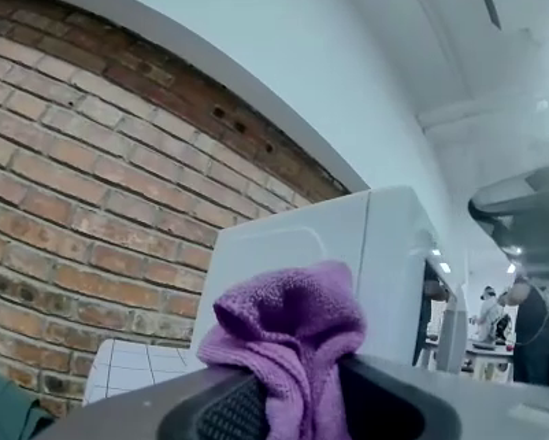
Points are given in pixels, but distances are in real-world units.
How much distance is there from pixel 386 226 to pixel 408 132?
1748 millimetres

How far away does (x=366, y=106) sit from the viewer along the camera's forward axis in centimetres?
92.3

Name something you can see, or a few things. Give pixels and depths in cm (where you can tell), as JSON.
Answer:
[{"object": "purple cloth", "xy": [289, 391], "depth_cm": 7.3}, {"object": "microwave", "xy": [253, 252]}]

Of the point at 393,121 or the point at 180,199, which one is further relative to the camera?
the point at 393,121

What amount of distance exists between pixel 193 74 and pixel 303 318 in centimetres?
71.6

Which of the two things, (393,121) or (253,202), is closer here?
(253,202)

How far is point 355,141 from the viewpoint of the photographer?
0.789m

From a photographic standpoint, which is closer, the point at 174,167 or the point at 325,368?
the point at 325,368

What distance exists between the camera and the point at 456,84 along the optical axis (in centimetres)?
140.2

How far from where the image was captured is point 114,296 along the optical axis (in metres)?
0.368

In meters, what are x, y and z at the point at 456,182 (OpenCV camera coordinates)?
(2.729, -0.671, 2.485)

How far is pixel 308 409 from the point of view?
72 mm

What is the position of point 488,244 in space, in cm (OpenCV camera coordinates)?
(294.8, 22.9, 200.1)

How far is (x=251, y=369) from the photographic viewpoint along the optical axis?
0.076m

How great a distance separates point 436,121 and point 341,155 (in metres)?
1.847

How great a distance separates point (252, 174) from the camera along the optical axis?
64.0cm

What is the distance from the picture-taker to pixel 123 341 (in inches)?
13.45

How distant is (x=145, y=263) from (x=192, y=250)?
4.45 inches
